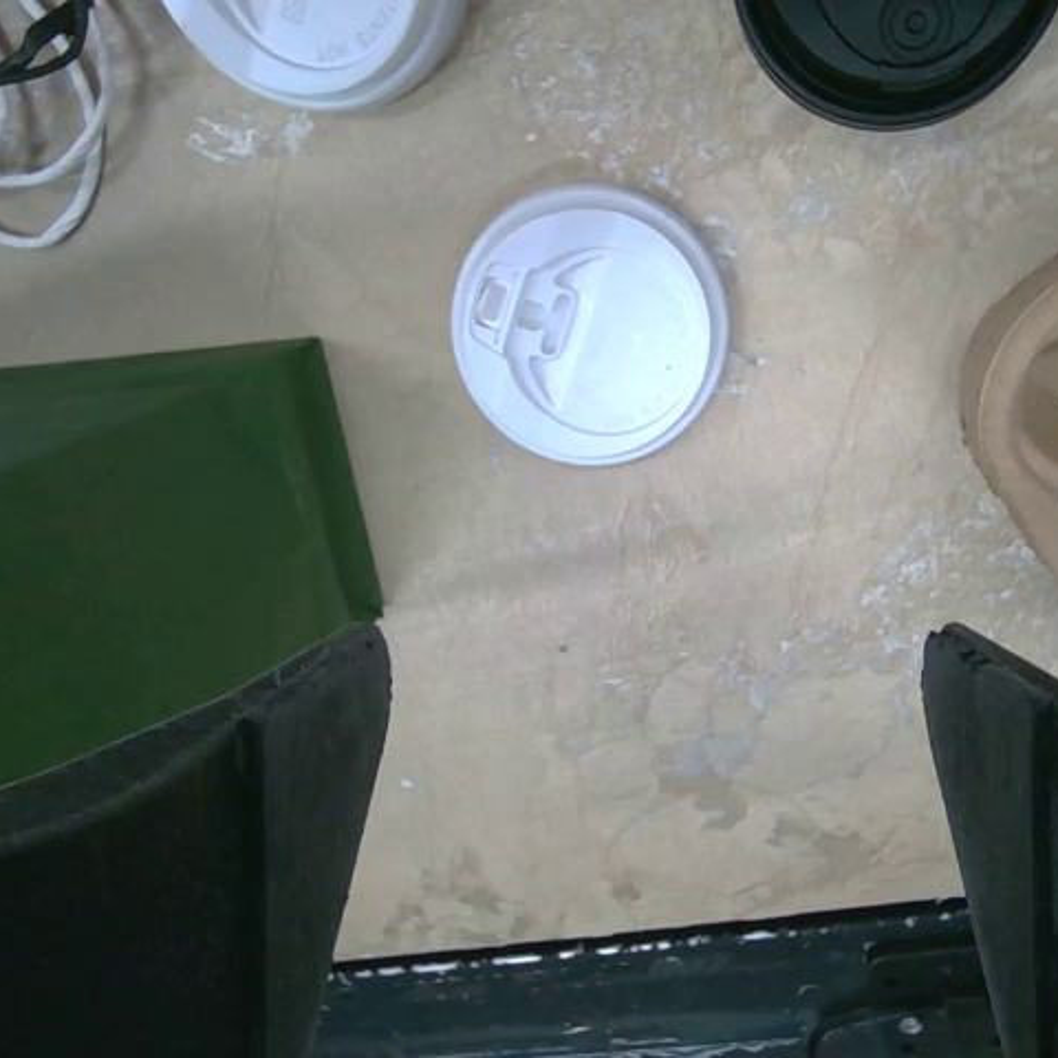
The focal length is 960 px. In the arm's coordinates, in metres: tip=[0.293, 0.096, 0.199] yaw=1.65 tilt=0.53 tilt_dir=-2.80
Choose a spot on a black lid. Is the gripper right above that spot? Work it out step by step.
Black lid: pixel (884, 65)
Spot straight below the gripper: (748, 380)
Error right in the picture: about 0.036 m
Error up in the picture: about 0.092 m
Picture right, in the arm's axes = (cos(yaw), sin(yaw)) = (cos(1.65), sin(1.65)) = (-0.079, 0.997)
Picture up, in the arm's axes = (-sin(yaw), cos(yaw)) = (-0.997, -0.079)
Move = error right * picture right + error up * picture up = 0.036 * (-0.079, 0.997) + 0.092 * (-0.997, -0.079) = (-0.095, 0.029) m
Goal = tip + move = (0.293, 0.096) + (-0.095, 0.029) = (0.198, 0.125) m
Distance to move = sqrt((-0.095)^2 + 0.029^2) = 0.099 m
Lined up (within 0.02 m)? 0.099 >= 0.02, so no
